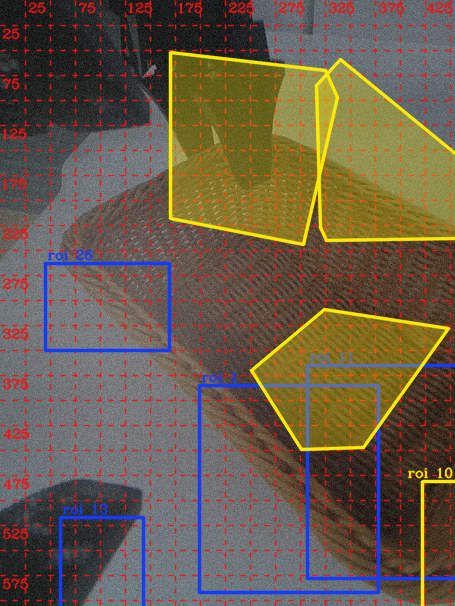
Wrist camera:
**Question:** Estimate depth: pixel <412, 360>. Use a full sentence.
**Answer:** The camera is separated from pixel <412, 360> by 0.332 m.

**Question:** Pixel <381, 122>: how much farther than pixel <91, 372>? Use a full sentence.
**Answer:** The front-to-back separation from pixel <91, 372> back to pixel <381, 122> is 0.176 m.

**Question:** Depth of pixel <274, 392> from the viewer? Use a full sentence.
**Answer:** From the lens, pixel <274, 392> is about 0.319 m away.

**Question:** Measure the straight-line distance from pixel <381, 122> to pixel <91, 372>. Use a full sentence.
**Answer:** The 3D distance between pixel <381, 122> and pixel <91, 372> comes to 0.385 m.

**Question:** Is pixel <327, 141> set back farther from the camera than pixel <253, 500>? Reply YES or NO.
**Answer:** YES

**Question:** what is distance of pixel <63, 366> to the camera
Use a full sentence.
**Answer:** Pixel <63, 366> is at a depth of 0.336 m.

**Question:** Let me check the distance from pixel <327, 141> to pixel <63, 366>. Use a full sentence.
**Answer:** The distance separating pixel <327, 141> and pixel <63, 366> is roughly 0.334 m.

